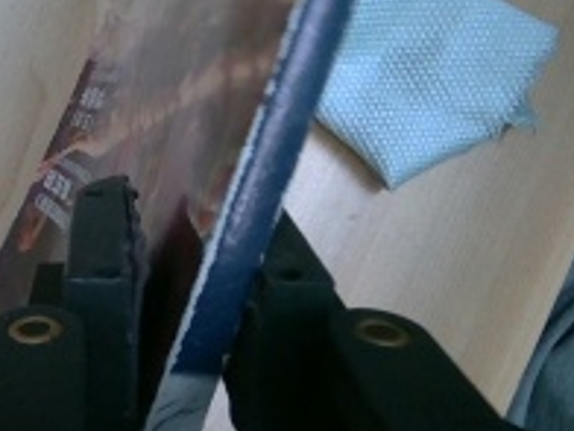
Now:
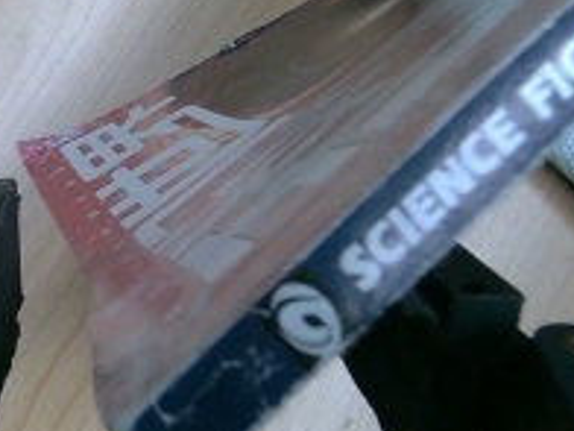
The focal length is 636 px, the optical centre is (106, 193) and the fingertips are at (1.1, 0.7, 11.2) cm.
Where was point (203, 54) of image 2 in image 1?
out of view
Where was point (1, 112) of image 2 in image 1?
out of view
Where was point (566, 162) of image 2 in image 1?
[339, 129]
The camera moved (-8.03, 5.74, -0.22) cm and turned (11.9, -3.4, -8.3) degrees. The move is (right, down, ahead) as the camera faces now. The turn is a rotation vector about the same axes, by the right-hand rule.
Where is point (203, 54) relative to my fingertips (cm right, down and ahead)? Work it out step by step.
In image 1: out of view, so can't triangulate
Depth by eye ≈ 29.0 cm
Right of the camera = (x − centre x) × depth / focal length = (203 − 106) × 29.0 / 636 = 4.4 cm
Down from the camera = (y − centre y) × depth / focal length = (54 − 193) × 29.0 / 636 = -6.3 cm
Offset = (right, down, depth) − fingertips = (4.4, -6.3, 29.0) − (1.1, 0.7, 11.2) = (3.3, -7.0, 17.8) cm
Between the fingers? no
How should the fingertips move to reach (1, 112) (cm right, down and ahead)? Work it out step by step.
In image 1: out of view, so can't triangulate
Depth by eye ≈ 28.2 cm
Right of the camera = (x − centre x) × depth / focal length = (1 − 106) × 28.2 / 636 = -4.7 cm
Down from the camera = (y − centre y) × depth / focal length = (112 − 193) × 28.2 / 636 = -3.6 cm
Offset = (right, down, depth) − fingertips = (-4.7, -3.6, 28.2) − (1.1, 0.7, 11.2) = (-5.8, -4.3, 17.0) cm
Between the fingers? no
